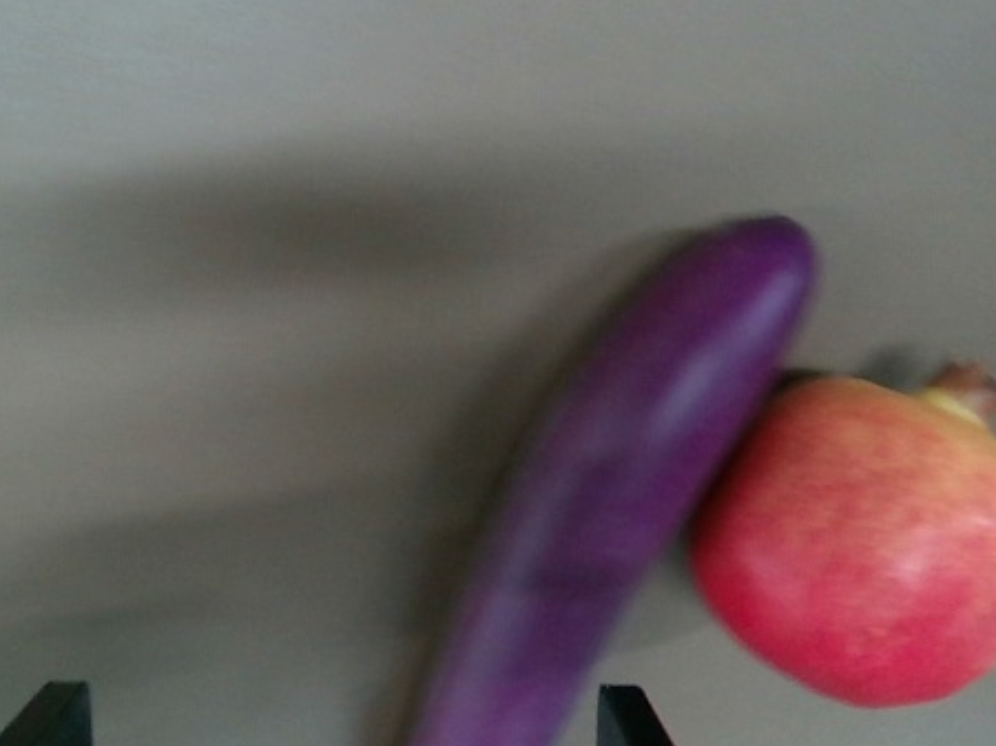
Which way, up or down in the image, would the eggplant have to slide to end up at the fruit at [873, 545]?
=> Down.
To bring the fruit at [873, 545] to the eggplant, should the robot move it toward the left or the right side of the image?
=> Left.
